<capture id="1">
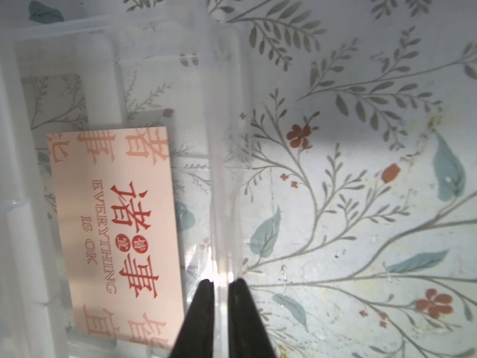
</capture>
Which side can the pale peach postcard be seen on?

left

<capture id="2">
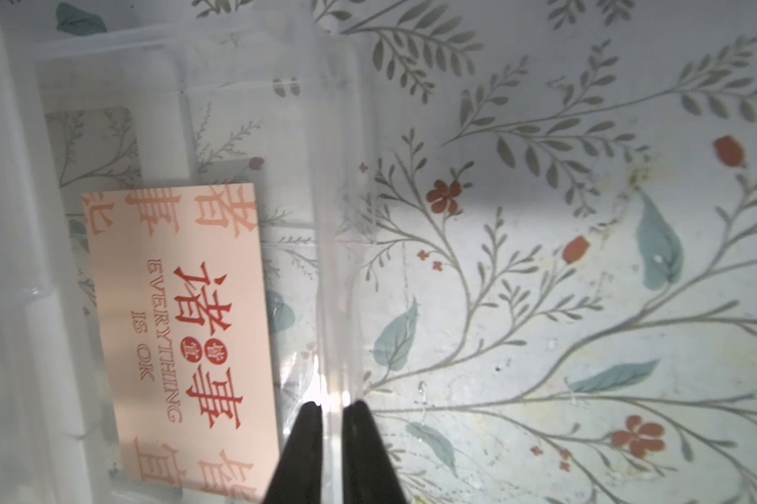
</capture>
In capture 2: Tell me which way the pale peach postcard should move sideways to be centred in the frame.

right

